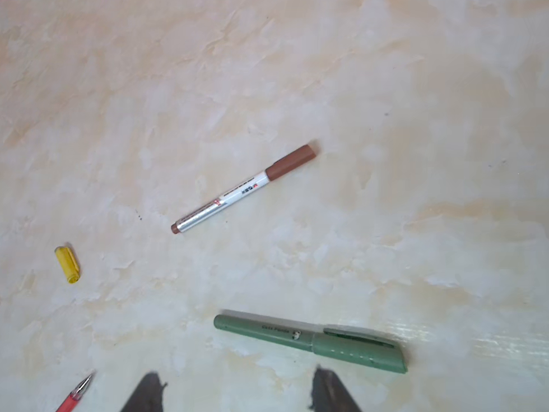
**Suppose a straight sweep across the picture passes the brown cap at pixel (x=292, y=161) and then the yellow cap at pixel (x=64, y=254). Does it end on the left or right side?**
left

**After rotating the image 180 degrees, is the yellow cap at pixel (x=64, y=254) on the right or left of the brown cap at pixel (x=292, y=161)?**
right

